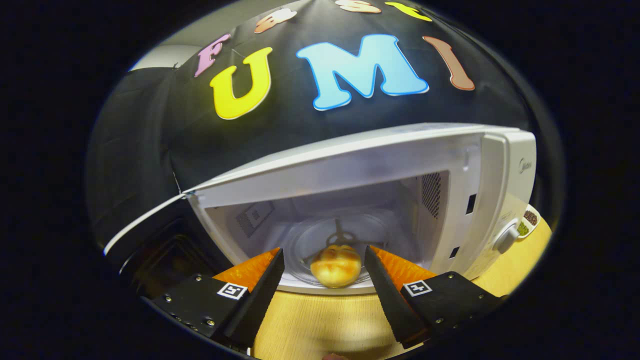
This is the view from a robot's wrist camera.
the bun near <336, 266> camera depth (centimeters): 17.7
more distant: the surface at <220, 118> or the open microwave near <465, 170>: surface at <220, 118>
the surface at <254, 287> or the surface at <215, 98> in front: surface at <254, 287>
